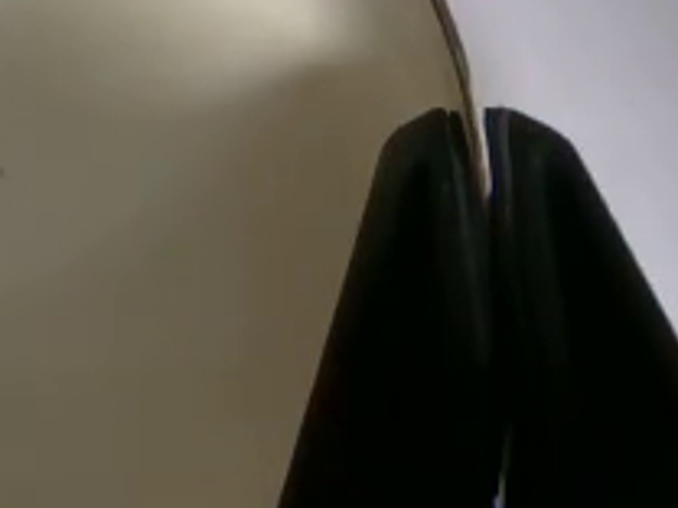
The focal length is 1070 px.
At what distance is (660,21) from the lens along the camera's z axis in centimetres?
19.9

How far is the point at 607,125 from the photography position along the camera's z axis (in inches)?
7.88

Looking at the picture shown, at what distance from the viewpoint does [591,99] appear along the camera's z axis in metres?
0.200

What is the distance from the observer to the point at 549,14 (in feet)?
0.660

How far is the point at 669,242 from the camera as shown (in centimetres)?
20.0
